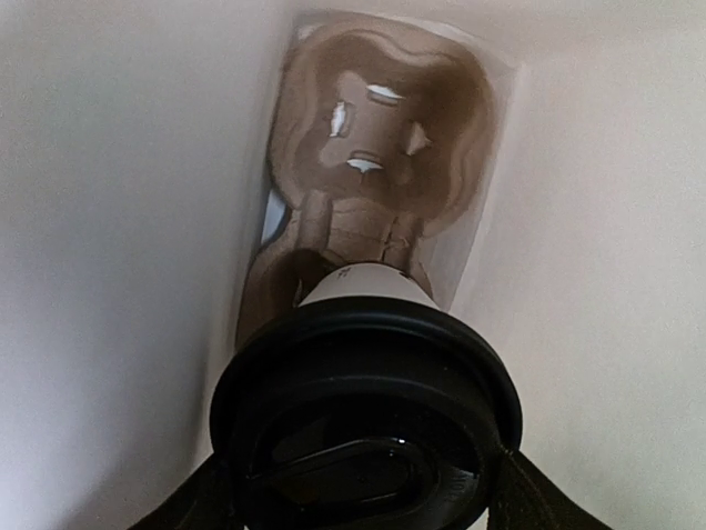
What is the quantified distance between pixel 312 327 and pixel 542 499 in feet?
0.203

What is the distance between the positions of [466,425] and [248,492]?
2.07 inches

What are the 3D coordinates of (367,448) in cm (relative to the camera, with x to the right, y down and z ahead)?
(0.3, 3.9, 7.4)

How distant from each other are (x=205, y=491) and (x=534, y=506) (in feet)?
0.219

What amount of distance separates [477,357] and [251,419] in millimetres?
54

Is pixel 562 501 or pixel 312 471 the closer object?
pixel 562 501

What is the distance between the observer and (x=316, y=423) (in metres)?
0.076

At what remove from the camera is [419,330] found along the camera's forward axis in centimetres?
8.4

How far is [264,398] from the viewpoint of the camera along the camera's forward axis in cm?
7.5

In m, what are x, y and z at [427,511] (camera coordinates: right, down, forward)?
(0.018, 0.059, 0.076)

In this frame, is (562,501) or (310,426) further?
(310,426)

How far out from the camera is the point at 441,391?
0.073 metres

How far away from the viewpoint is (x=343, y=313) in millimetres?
84

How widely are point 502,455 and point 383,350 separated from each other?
0.038 metres

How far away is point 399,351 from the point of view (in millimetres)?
80

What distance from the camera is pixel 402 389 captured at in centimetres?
7.3

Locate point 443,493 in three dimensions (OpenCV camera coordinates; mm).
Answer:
(21, 53, 75)

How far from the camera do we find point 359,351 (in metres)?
0.079

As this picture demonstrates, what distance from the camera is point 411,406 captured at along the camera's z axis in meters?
0.074

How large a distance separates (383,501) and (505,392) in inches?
1.58
